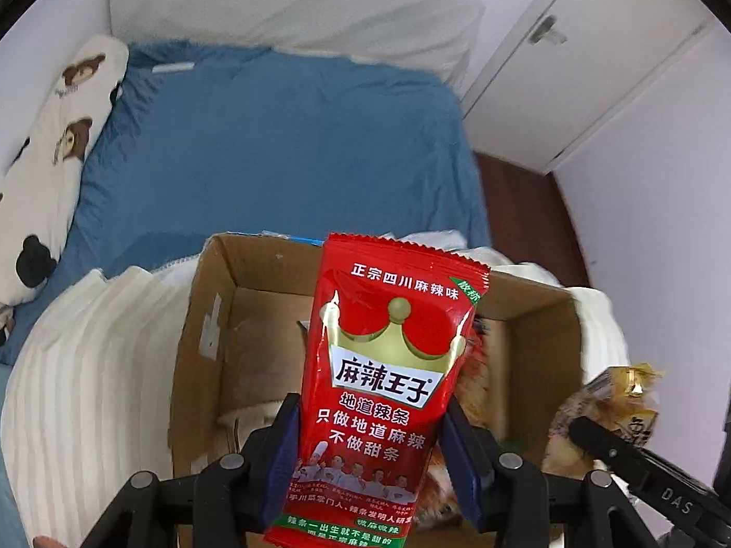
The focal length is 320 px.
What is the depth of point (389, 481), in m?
0.104
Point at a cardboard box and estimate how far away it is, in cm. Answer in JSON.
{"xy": [240, 346], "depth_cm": 28.5}
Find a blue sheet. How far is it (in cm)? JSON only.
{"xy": [252, 140], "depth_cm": 76.0}
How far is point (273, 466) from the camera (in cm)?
8.1
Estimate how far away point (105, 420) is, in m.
0.221
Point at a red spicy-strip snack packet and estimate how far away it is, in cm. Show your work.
Pixel: (393, 311)
Edges: (302, 387), (441, 416)
Apparent span = sqrt((441 - 302)^2 + (416 - 387)^2) = 142 px
Physical span ≈ 4.9 cm
Distance from the camera = focal length * physical span / apparent span = 320 * 4.9 / 142 = 11.0 cm
